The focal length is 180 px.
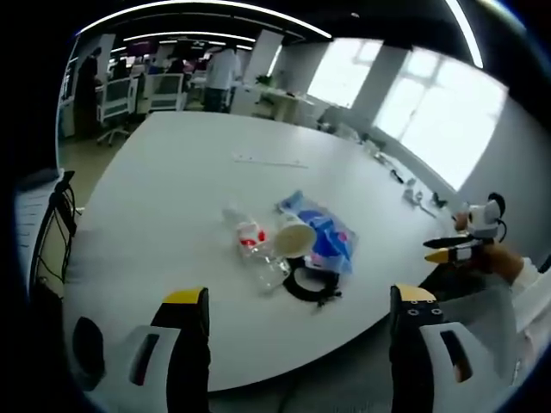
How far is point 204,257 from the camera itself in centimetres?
29.0

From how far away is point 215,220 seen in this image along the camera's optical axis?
0.360 m

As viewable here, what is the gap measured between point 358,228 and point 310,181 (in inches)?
9.19

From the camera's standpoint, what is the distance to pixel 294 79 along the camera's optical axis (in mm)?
4174

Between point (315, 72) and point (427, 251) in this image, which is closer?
point (427, 251)

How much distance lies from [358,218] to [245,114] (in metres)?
2.936

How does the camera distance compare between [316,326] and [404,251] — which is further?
[404,251]

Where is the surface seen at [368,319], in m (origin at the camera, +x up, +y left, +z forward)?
(-0.215, -0.151, 0.301)

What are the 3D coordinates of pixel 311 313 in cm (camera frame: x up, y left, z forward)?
(-17.5, -3.1, 28.2)

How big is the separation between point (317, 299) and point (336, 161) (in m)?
0.744

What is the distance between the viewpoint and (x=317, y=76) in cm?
347.8

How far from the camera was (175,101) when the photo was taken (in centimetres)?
162.6

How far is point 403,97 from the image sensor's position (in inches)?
78.13

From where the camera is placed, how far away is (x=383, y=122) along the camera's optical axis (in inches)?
93.48

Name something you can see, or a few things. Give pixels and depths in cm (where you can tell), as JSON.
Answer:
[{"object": "thin white strip", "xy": [269, 162], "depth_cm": 63.1}, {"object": "clear plastic bottle", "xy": [252, 245]}, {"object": "blue packet", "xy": [325, 231], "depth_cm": 38.8}, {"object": "big white table", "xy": [171, 188], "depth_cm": 37.3}, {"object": "paper cup", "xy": [294, 237], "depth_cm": 31.6}, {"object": "black strap ring", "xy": [310, 285]}]

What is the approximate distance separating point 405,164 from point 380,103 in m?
1.069

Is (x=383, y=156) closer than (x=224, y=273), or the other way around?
(x=224, y=273)

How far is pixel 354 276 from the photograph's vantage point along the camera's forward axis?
376mm
